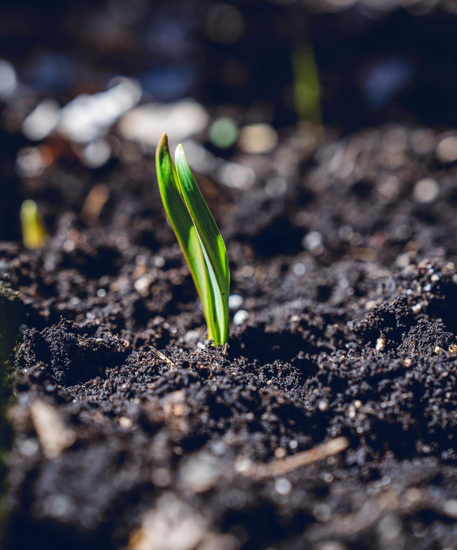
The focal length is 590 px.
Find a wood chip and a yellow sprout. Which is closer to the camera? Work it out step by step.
Wood chip: at (298, 459), depth ≈ 15.5 cm
Yellow sprout: at (32, 225), depth ≈ 24.7 cm
Compare the depths: 15.5 < 24.7
Answer: wood chip
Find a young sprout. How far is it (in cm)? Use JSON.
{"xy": [196, 237], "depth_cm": 17.6}
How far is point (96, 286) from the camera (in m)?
0.23
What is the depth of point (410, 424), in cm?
16.3
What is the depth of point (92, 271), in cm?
23.8
